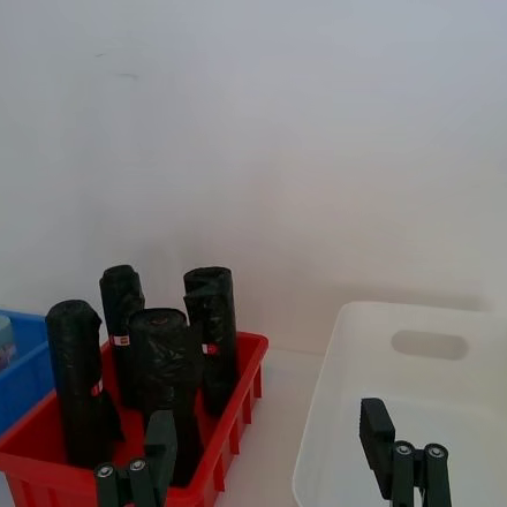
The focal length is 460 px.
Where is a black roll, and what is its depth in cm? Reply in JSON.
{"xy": [91, 425], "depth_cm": 39.4}
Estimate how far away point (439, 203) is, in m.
0.50
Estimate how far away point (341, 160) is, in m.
0.51
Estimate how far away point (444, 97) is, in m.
0.46
